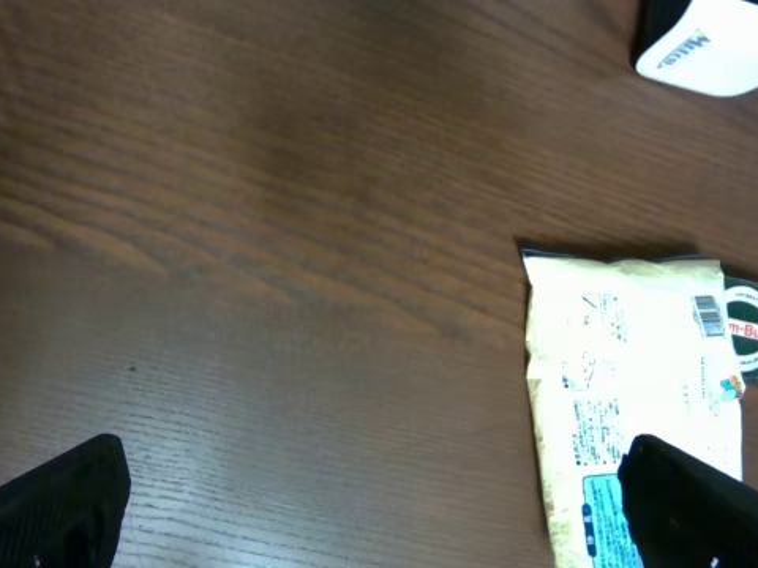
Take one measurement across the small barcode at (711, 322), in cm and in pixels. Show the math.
Actual size ≈ 2.5 cm
Endpoints: (704, 296), (715, 337)
Size in pixels = sqrt((715 - 704)^2 + (337 - 296)^2) = 42 px
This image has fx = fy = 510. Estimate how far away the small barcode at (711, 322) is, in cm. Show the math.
Distance = focal length * actual size / size in pixels = 510 * 2.5 / 42 = 30.4 cm
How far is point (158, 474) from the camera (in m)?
0.281
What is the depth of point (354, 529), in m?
0.303
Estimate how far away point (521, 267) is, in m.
0.326
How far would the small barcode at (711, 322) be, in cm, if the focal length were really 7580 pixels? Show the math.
Distance = focal length * actual size / size in pixels = 7580 * 2.5 / 42 = 451.2 cm
